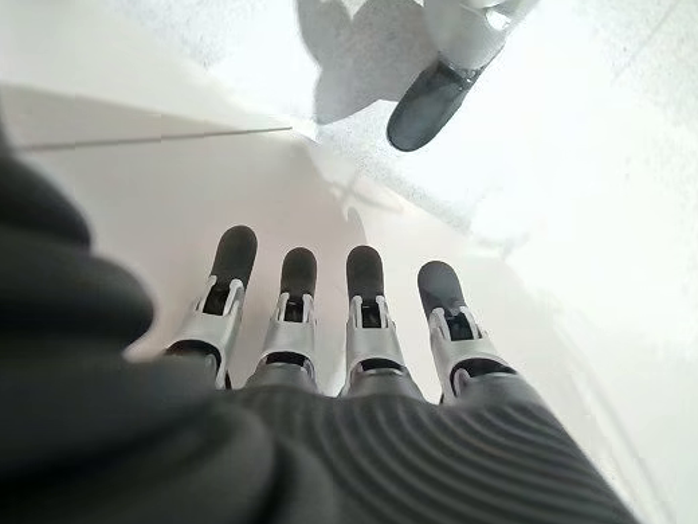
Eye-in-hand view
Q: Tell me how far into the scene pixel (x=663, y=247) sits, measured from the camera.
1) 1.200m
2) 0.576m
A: 2
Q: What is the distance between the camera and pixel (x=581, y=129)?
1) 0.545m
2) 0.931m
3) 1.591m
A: 1
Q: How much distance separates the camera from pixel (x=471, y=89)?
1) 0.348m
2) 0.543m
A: 2
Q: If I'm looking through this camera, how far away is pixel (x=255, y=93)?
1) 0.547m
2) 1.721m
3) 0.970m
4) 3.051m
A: 1
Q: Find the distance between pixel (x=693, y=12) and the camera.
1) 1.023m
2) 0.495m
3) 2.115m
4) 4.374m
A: 2
